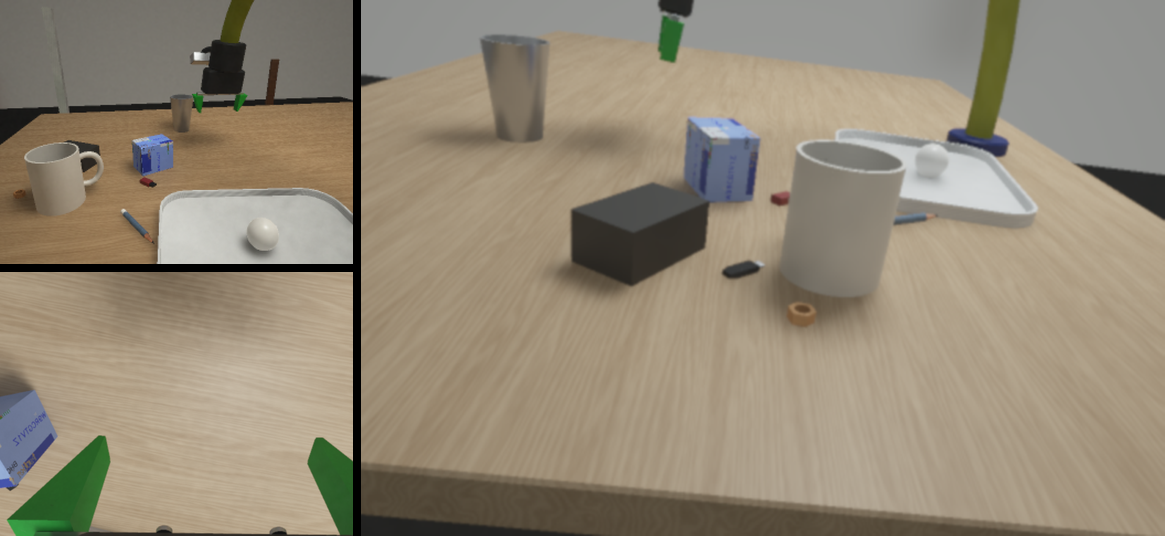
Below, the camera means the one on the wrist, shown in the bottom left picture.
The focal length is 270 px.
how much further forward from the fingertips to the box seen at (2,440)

approx. 46 mm

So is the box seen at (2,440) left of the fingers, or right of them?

left

